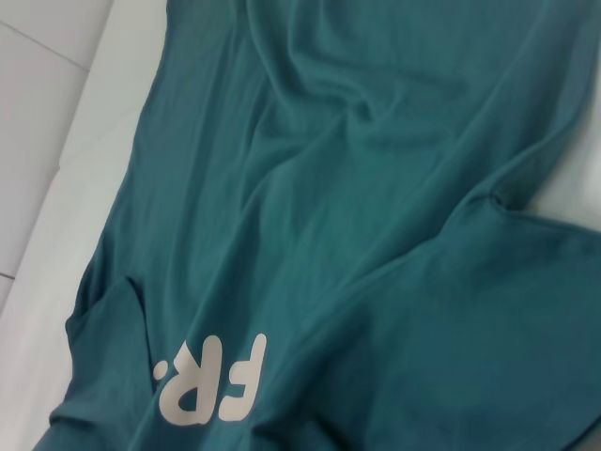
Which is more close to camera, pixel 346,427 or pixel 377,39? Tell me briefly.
It looks like pixel 346,427 is nearer.

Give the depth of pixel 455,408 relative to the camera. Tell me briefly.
Maybe 20.1 cm.

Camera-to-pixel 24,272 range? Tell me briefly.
That's 82.8 cm.

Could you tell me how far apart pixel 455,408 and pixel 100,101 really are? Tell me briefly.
Somewhere around 79.3 cm.

